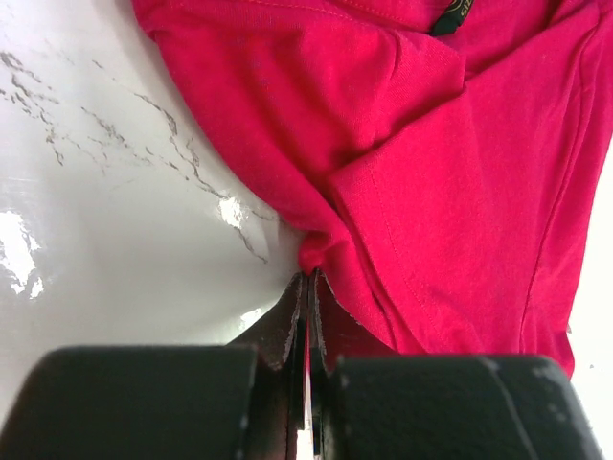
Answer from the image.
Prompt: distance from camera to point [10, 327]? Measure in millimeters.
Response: 106 millimeters

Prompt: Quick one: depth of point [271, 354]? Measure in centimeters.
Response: 7.2 centimeters

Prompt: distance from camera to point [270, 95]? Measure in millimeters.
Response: 124 millimeters

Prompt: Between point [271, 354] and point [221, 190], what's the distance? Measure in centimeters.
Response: 6.9 centimeters

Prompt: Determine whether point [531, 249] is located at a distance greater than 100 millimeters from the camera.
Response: yes

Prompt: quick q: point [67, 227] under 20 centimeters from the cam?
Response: yes

